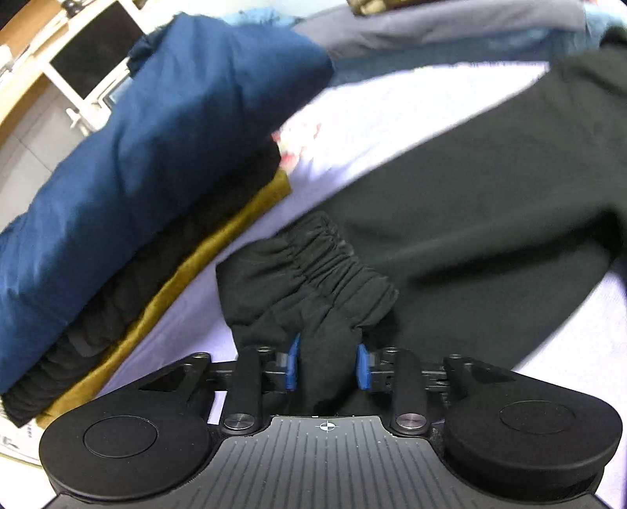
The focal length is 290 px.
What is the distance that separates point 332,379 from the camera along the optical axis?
114 millimetres

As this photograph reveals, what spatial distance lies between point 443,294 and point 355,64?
82.3 cm

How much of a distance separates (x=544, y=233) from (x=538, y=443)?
4.25 inches

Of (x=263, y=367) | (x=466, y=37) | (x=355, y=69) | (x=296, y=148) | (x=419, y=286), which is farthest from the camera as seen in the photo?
(x=355, y=69)

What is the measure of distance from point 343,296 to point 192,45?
184 mm

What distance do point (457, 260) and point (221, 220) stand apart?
0.177 metres

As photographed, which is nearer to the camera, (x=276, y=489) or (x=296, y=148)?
(x=276, y=489)

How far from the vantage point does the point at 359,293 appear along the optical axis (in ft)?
0.423

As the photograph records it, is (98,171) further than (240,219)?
No

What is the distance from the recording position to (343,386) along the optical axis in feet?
0.375

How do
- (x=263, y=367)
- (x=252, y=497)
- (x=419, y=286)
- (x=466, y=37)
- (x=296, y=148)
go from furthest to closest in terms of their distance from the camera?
(x=466, y=37), (x=296, y=148), (x=419, y=286), (x=263, y=367), (x=252, y=497)

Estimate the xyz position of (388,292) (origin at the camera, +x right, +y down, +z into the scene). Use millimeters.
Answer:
(28, 13, 124)

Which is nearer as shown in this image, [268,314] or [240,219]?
[268,314]

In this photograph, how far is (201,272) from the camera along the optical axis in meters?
0.230

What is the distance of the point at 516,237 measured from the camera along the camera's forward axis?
0.116 meters

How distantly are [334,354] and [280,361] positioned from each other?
2.6 centimetres

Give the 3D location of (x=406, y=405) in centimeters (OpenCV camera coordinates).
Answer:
(2.1, 3.6, 6.5)

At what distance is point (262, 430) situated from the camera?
0.058 meters

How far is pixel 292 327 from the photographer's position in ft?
0.444

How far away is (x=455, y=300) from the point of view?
121 mm

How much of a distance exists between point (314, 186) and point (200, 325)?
0.138m

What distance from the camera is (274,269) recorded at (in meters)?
0.155

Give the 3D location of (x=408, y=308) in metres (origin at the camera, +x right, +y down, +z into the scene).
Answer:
(0.038, 0.021, 0.128)
